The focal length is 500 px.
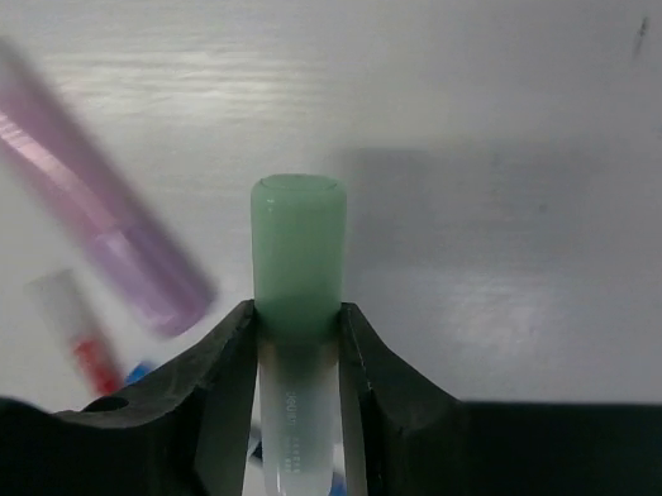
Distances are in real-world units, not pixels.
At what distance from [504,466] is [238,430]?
0.278 feet

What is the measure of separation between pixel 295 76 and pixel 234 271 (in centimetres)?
7.2

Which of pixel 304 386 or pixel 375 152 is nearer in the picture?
pixel 304 386

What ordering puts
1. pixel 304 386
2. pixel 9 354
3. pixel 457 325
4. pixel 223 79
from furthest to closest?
pixel 9 354, pixel 457 325, pixel 223 79, pixel 304 386

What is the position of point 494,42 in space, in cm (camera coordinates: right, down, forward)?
(5.0, -6.3, 15.2)

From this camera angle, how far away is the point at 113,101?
6.56 inches

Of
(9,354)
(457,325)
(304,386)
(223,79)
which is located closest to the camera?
(304,386)

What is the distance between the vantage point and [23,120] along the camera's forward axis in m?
0.171

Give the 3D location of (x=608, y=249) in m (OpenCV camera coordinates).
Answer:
(0.094, 0.001, 0.169)

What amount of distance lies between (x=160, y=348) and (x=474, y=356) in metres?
0.122

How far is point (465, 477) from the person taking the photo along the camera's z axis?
0.103ft

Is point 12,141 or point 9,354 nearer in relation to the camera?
point 12,141

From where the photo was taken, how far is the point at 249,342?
12.2 centimetres

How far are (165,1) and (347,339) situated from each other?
12.2 cm

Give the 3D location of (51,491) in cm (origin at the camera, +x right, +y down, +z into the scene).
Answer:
(-2.3, 2.0, 3.9)

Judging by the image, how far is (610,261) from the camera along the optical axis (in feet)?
0.559

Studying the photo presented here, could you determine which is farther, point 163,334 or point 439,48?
point 163,334

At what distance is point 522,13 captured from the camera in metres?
0.149

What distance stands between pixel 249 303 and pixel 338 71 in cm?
7.8

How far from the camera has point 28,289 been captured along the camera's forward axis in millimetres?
193

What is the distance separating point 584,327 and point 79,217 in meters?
0.188

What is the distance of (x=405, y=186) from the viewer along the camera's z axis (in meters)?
0.168

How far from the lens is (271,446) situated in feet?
0.495
